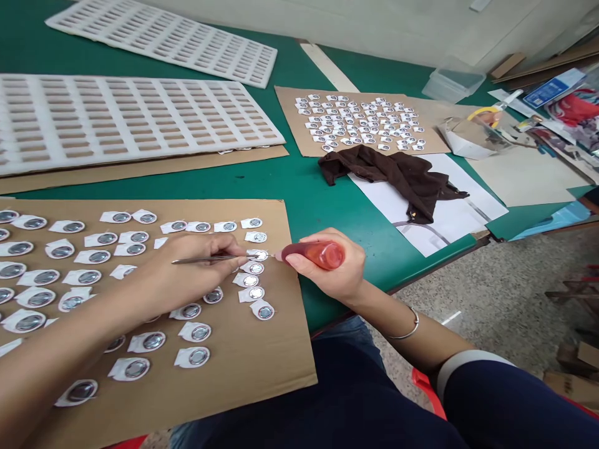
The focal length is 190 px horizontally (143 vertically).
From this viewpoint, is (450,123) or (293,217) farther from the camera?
(450,123)

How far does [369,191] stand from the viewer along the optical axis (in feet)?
1.288

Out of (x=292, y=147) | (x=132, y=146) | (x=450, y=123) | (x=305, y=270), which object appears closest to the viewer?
(x=305, y=270)

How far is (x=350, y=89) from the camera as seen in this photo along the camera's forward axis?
1.810 feet

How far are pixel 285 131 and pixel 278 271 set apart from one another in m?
0.395

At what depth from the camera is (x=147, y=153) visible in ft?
1.054

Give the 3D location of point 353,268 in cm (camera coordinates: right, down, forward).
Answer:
(5.8, 6.2, 20.3)

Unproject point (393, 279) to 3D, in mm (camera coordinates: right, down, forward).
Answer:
(154, 120, 309)

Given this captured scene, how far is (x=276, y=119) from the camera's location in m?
0.443

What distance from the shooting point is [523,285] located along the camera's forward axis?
152.0cm

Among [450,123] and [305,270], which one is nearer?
[305,270]

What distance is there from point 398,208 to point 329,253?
0.272m

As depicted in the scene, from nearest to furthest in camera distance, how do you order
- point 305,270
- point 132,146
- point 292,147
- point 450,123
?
point 305,270 < point 132,146 < point 292,147 < point 450,123

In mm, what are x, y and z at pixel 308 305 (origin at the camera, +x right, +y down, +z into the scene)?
(13, 142, 259)

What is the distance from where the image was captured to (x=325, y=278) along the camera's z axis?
20.1 cm

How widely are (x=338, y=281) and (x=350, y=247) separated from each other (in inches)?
1.91

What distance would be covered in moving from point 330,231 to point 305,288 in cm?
11.6

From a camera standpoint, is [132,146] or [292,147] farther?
[292,147]

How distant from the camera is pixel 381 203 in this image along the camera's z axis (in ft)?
1.250

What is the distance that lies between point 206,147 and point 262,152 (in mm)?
97

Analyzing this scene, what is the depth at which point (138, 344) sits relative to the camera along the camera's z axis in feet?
0.688

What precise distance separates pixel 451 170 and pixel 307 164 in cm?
37.6

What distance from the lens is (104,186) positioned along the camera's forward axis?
30.4 cm
